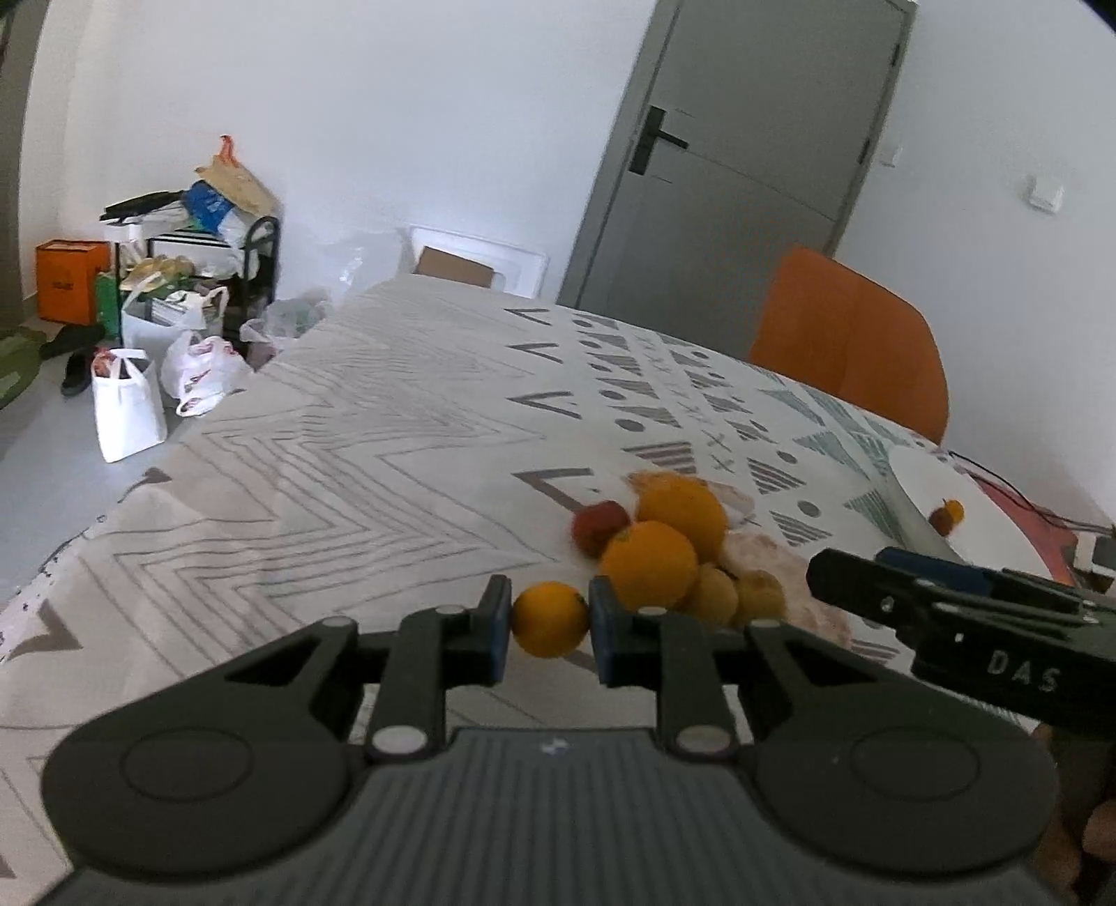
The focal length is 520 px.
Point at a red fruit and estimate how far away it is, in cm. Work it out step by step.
Position in the image: (600, 527)
Edge pixels: (576, 546), (616, 502)
Apparent size = √((616 − 576)² + (546 − 502)²) = 59 px
Actual size ≈ 2.6 cm
Depth = focal length × actual size / apparent size = 520 × 2.6 / 59 = 22.9 cm
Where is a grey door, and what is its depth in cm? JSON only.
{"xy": [746, 167], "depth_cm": 143.6}
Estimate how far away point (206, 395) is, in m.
1.183
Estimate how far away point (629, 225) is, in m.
1.558
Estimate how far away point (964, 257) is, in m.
0.977
